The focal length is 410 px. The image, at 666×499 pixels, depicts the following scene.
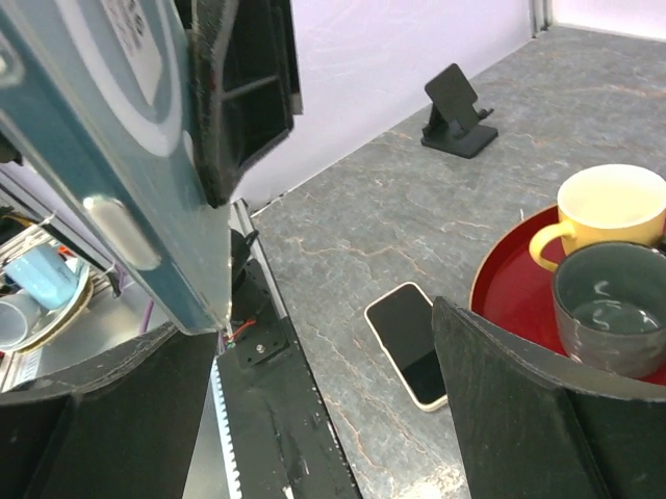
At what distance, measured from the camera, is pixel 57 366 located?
0.709 m

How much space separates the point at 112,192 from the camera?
0.065 metres

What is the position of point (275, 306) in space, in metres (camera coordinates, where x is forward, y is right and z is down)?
(0.586, -0.080, 0.080)

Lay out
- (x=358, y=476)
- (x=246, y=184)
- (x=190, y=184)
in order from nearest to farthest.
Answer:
(x=190, y=184), (x=358, y=476), (x=246, y=184)

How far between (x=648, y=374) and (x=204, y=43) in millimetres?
408

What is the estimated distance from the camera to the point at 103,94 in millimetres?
63

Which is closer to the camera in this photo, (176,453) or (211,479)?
(176,453)

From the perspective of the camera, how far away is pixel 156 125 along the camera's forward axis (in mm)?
83

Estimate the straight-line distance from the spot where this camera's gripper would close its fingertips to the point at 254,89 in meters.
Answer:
0.089

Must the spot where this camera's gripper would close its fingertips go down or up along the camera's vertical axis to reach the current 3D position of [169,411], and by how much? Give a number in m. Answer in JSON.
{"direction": "down", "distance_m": 0.020}

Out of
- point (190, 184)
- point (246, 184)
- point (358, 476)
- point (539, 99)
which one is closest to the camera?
point (190, 184)

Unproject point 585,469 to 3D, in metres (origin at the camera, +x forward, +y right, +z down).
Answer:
(0.064, 0.040, 0.035)

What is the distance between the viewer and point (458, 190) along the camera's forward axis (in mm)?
592

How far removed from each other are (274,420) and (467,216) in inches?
14.09

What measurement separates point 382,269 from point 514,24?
2.124ft

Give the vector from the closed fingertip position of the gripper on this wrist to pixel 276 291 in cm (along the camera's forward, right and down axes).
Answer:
(46.2, -8.0, 4.1)

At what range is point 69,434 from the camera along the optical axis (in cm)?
6.3

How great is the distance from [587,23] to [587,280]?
2.106ft

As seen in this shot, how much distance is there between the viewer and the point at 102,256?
787 millimetres

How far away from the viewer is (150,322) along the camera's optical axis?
2.246ft

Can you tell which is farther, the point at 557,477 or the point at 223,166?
the point at 223,166

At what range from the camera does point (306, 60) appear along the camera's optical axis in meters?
0.732

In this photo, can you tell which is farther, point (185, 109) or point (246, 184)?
point (246, 184)

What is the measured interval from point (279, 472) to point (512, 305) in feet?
0.989

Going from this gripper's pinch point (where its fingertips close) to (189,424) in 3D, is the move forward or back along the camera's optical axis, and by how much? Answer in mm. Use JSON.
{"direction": "back", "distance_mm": 31}

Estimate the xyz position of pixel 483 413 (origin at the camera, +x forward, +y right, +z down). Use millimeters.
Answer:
(102, 38, 41)

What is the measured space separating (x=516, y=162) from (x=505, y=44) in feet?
1.384
